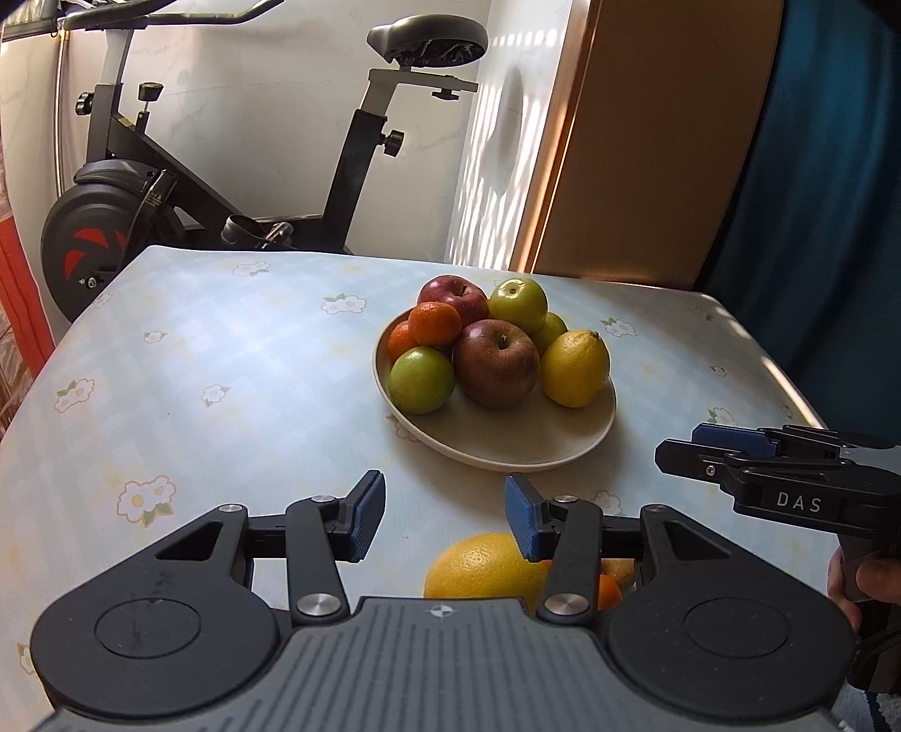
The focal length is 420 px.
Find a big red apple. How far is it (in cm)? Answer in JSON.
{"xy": [455, 290], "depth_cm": 34.0}
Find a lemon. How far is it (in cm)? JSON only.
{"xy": [577, 359], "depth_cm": 30.3}
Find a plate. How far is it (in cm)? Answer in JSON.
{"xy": [533, 436], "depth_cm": 31.0}
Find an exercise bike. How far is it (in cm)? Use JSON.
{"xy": [126, 194], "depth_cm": 62.3}
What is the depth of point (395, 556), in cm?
22.9
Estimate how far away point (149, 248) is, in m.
0.461
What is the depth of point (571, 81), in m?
0.394
